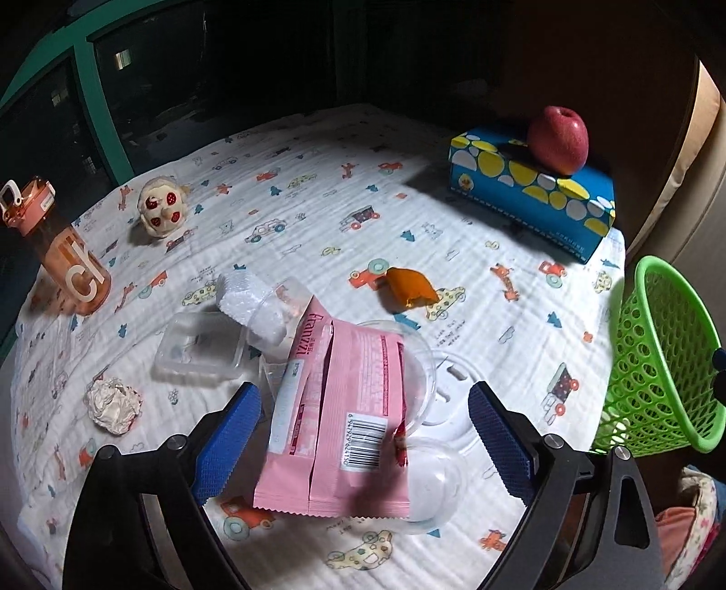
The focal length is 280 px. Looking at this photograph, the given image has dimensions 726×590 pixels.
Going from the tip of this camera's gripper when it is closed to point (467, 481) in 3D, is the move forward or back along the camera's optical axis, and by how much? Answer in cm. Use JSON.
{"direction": "forward", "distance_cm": 3.1}

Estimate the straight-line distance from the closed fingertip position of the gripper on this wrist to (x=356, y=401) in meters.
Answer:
0.02

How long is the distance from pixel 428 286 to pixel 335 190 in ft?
0.70

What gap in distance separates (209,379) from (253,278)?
0.10 meters

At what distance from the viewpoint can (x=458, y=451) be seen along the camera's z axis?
171mm

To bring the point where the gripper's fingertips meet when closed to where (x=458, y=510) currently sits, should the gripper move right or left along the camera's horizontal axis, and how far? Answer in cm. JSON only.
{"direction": "right", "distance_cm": 6.8}

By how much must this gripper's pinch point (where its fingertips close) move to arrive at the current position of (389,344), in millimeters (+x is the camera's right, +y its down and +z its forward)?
(18, -11, 51)

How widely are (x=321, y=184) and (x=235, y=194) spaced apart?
0.14m

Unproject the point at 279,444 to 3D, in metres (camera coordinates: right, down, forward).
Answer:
(-0.041, 0.067, 0.123)

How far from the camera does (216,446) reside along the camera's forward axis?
7.2 cm

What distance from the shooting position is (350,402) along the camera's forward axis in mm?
142

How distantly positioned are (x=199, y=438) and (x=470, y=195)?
392mm

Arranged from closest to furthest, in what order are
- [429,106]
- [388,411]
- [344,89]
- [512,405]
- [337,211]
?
[388,411] < [512,405] < [337,211] < [429,106] < [344,89]

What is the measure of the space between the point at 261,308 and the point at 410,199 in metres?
0.26

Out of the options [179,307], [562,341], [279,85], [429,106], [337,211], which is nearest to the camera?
[562,341]

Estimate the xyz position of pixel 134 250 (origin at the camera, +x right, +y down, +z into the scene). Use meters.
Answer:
(-0.361, -0.093, 0.327)

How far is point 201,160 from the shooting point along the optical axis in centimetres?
45.5

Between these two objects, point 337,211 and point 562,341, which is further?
point 337,211

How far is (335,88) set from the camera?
0.59 metres

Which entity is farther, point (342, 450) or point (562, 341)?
point (562, 341)

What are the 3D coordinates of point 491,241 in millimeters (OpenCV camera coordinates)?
(154, -81, 301)

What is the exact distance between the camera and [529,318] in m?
0.24

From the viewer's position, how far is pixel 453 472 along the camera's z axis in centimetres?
16.6

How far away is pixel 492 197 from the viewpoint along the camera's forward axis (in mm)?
319

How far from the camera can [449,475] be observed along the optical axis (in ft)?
0.54

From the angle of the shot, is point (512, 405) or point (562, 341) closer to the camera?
point (512, 405)

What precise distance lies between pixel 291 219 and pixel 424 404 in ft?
0.89
